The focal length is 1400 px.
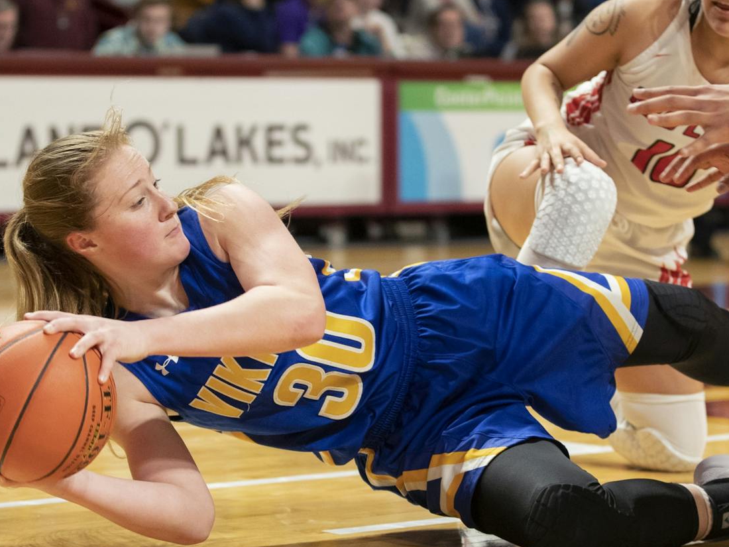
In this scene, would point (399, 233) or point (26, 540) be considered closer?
point (26, 540)

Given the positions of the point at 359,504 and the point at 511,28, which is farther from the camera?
the point at 511,28

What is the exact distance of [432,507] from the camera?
2.86m

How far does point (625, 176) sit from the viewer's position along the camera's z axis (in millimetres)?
3936

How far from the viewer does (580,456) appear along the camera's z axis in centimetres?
390

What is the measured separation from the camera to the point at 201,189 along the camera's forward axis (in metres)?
2.86

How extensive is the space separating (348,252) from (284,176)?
0.67 meters

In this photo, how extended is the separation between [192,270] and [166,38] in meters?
7.37

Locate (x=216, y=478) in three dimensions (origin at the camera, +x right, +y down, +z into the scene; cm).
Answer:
(-38, 53, 362)

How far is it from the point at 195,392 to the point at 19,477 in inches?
16.1

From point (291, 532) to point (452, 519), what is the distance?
386 millimetres

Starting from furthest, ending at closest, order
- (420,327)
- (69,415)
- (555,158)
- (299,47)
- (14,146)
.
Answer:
(299,47) > (14,146) > (555,158) > (420,327) > (69,415)

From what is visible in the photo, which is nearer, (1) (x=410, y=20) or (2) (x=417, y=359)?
(2) (x=417, y=359)

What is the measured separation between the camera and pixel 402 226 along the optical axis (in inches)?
426

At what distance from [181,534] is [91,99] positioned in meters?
6.77

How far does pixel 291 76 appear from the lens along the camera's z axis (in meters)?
9.63

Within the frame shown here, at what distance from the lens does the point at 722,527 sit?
2855 mm

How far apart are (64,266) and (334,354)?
0.57 meters

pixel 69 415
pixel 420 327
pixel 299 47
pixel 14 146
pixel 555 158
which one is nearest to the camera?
pixel 69 415

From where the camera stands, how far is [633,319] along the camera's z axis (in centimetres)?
299

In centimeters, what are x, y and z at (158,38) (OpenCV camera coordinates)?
(-141, -160, 959)

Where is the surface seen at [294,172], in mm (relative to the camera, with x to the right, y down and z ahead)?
(-477, -692, 9552)

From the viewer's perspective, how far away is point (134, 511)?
262cm
